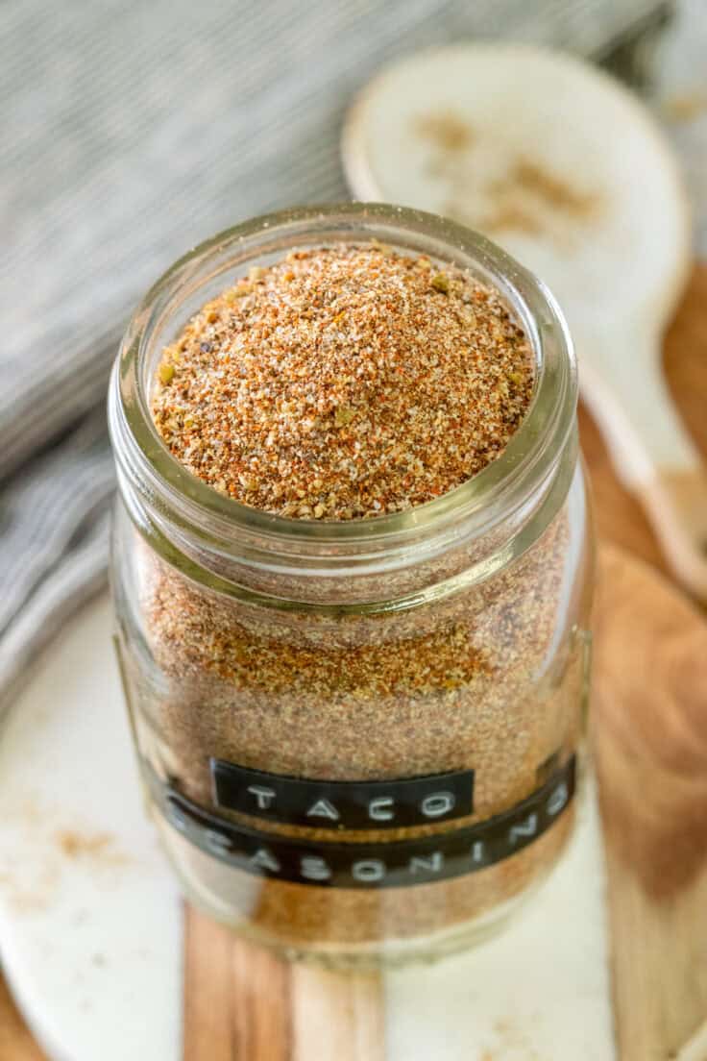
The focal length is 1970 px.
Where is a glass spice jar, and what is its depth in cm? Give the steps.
Position in the image: (358, 651)
Edges: (331, 210), (375, 963)
Size in pixels = sqrt((375 - 331)^2 + (963 - 210)^2) = 754 px
Actual size ≈ 12.3 cm
Distance from the camera = focal length * actual size / size in pixels = 1970 * 12.3 / 754 = 32.1 cm
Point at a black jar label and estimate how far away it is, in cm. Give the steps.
Position in the image: (371, 855)
Edges: (174, 826), (555, 820)
Size in pixels = sqrt((555 - 174)^2 + (826 - 820)^2) = 381 px
Actual size ≈ 6.7 cm
Distance from the camera = focal length * actual size / size in pixels = 1970 * 6.7 / 381 = 34.6 cm
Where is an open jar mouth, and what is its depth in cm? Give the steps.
Position in the image: (358, 531)
Edges: (110, 405), (574, 379)
Size in pixels = sqrt((574 - 110)^2 + (405 - 379)^2) = 465 px
Actual size ≈ 7.1 cm
Distance from the camera = focal length * actual size / size in pixels = 1970 * 7.1 / 465 = 30.1 cm
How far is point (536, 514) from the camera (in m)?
0.308
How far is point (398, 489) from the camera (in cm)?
29.2
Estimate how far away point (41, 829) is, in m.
0.391
